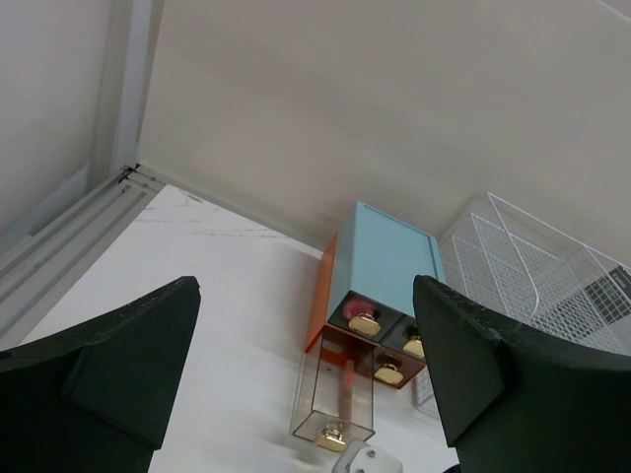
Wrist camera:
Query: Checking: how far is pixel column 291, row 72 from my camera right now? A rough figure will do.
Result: approx. 61 cm
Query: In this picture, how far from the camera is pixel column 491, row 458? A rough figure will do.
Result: approx. 8 cm
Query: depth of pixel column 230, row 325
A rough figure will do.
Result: approx. 54 cm
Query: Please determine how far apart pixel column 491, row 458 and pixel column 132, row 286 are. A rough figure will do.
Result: approx. 52 cm
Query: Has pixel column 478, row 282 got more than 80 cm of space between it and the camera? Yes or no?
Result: no
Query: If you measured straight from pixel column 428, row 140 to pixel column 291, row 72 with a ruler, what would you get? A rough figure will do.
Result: approx. 25 cm
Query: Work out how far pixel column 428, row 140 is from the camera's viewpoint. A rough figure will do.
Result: approx. 65 cm
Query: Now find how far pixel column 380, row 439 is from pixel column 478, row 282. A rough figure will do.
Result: approx. 27 cm
